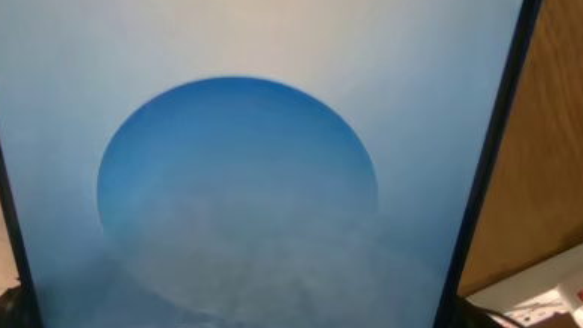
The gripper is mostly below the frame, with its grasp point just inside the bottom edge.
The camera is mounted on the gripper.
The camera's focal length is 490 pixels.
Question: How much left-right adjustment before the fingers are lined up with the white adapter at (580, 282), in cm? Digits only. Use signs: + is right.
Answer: +26.5

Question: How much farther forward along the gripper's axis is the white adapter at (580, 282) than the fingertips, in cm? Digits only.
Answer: 22.5

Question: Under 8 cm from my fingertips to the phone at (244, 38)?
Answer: Yep

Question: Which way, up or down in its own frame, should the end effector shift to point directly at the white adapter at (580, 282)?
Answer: down

